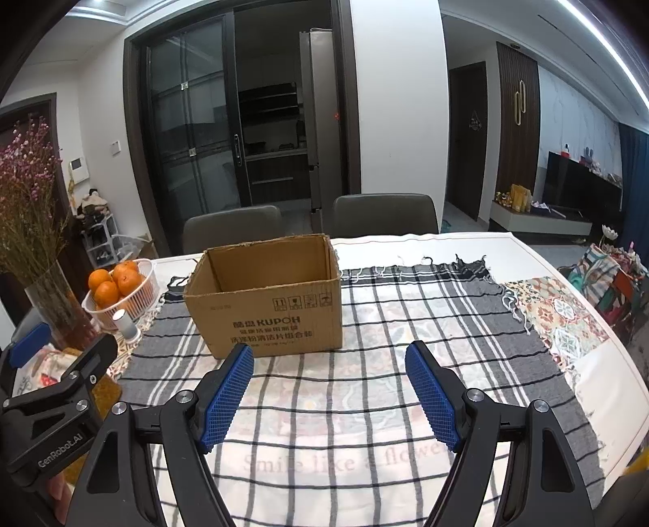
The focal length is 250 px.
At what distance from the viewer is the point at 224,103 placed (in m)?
1.190

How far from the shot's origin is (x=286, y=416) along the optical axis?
31.7 cm

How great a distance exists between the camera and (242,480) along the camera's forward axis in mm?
231

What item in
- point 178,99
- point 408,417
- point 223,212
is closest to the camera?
point 408,417

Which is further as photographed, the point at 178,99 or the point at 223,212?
the point at 178,99

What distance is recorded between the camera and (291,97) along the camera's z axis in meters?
2.741

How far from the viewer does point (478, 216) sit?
2666mm

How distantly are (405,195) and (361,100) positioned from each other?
81.9 centimetres

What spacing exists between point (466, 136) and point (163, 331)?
143.41 inches

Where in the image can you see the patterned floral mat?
(556, 316)

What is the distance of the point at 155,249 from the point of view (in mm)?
1598

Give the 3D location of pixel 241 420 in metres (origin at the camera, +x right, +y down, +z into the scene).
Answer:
(-0.127, 0.207, 0.310)

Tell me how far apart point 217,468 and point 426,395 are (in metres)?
0.321

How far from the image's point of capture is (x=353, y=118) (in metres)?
1.227

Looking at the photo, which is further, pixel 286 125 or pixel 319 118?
pixel 286 125

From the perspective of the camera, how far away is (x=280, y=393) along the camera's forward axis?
0.349m

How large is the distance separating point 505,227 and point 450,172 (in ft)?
4.803

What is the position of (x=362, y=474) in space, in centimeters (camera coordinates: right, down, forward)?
(4.2, 24.3, 23.9)
